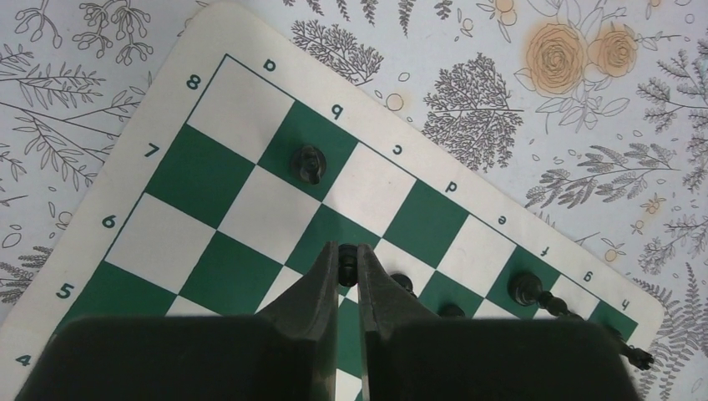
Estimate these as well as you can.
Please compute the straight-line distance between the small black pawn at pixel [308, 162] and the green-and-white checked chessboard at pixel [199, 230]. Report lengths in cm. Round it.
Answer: It's about 6 centimeters.
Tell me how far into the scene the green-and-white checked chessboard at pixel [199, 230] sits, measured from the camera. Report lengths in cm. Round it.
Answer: The depth is 17 centimeters.
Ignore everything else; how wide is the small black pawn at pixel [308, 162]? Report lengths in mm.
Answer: Somewhere near 17 millimeters.
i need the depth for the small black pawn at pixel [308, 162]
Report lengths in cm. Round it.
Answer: That's 17 centimeters.
